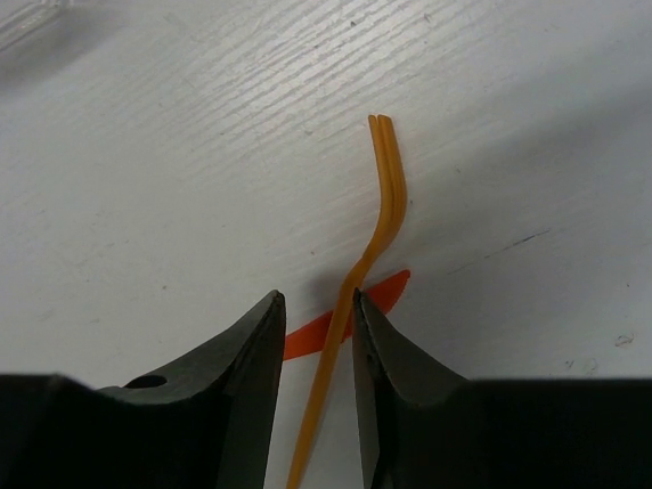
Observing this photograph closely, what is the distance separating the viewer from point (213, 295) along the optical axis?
18.1 centimetres

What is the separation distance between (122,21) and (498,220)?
0.15 m

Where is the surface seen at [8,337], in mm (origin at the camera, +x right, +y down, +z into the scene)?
(-145, 43, 205)

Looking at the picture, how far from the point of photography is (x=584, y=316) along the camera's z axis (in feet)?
0.51

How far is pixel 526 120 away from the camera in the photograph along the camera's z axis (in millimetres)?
144

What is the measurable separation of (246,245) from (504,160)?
98mm

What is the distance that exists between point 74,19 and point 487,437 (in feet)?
0.62

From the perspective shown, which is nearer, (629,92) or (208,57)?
(629,92)

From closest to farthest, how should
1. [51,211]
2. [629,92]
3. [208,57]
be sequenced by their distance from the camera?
[629,92] < [208,57] < [51,211]

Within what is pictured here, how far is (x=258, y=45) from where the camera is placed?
0.15m

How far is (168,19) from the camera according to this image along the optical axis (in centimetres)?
15.6

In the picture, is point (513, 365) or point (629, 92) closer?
point (629, 92)

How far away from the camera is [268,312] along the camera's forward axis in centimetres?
12.2

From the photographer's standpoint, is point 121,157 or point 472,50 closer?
point 472,50

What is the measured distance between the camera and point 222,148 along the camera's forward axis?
0.16 m

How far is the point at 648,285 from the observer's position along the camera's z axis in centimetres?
15.0

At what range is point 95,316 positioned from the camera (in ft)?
0.63

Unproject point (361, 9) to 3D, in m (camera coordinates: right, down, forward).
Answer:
(0.012, -0.076, 0.144)

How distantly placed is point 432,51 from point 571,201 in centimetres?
6.8

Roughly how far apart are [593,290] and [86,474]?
0.16 metres

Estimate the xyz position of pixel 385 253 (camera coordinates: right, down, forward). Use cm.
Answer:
(2.2, 0.3, 16.4)

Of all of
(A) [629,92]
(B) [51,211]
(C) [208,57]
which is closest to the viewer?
(A) [629,92]

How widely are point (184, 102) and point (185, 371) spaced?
113 mm
